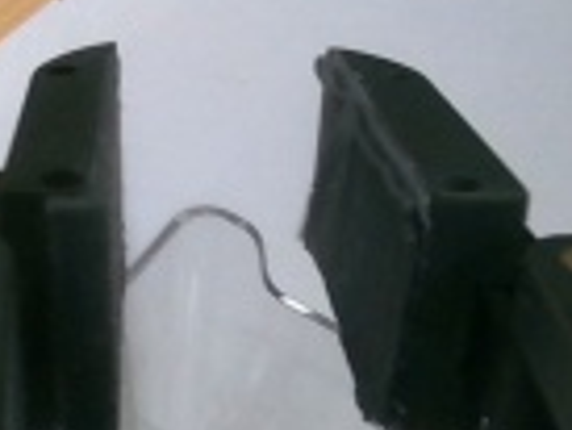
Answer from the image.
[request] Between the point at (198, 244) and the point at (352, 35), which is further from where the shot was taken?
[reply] The point at (352, 35)
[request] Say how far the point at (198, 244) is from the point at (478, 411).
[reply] About 0.083 metres
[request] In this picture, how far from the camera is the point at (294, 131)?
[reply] About 0.327 metres
